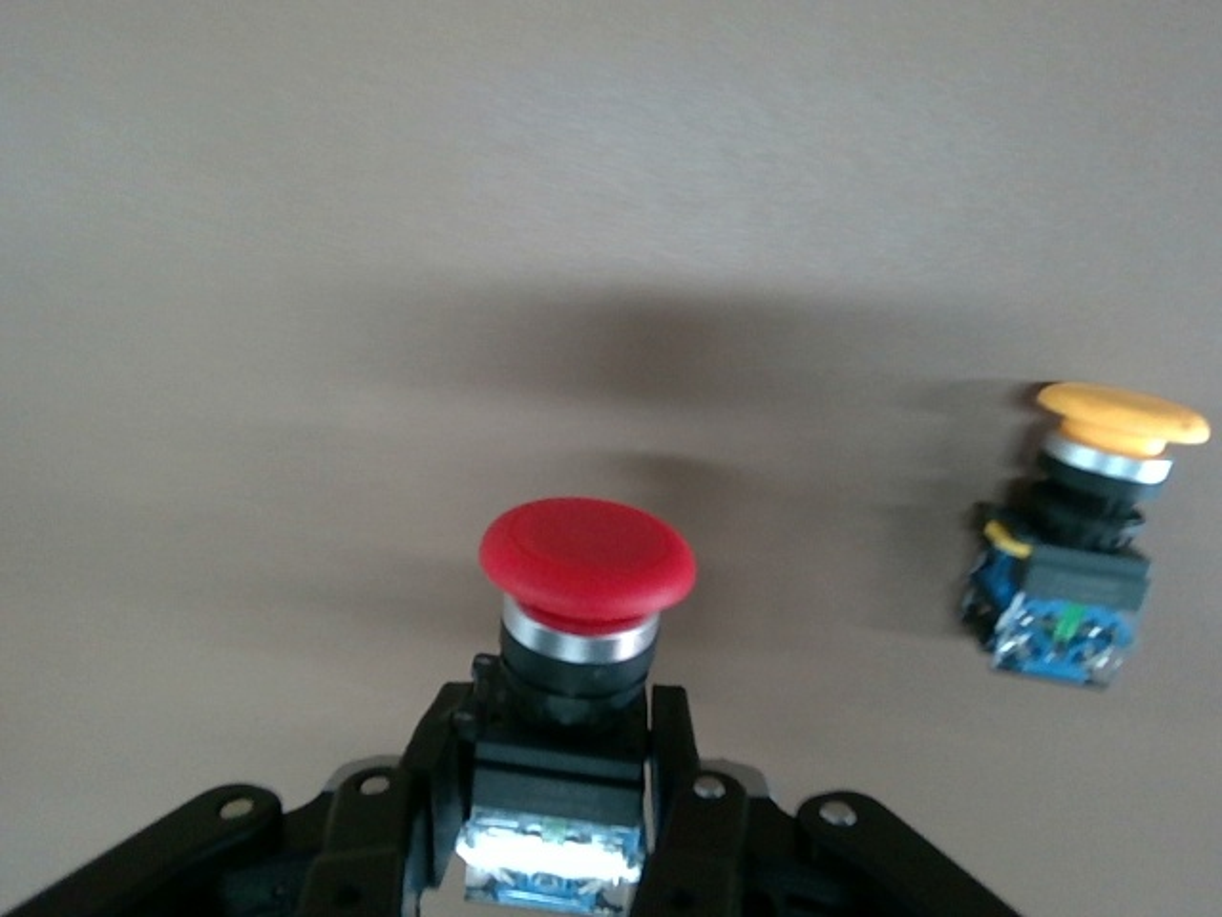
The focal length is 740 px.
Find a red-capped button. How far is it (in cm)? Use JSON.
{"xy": [587, 564], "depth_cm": 12.9}
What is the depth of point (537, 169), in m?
0.207
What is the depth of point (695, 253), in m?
0.209
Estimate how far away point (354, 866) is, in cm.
9.3
